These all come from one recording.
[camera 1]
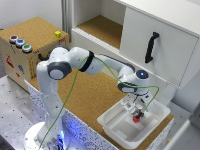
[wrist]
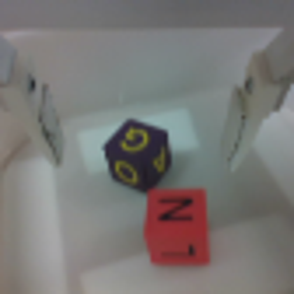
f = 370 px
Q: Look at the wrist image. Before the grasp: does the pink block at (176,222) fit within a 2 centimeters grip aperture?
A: No
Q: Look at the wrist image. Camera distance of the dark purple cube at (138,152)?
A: Approximately 23.2 centimeters
